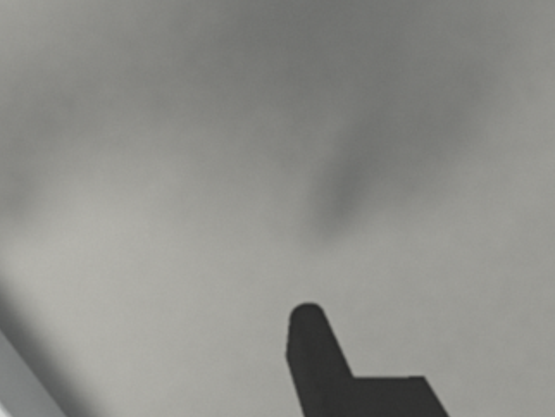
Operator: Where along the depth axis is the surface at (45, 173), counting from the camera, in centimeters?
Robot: around 16.0cm
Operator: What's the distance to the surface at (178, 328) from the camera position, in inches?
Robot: around 7.5in
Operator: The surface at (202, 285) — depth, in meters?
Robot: around 0.186m
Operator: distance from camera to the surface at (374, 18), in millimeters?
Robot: around 160mm
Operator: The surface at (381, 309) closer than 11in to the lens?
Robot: yes
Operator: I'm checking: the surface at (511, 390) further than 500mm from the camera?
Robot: no
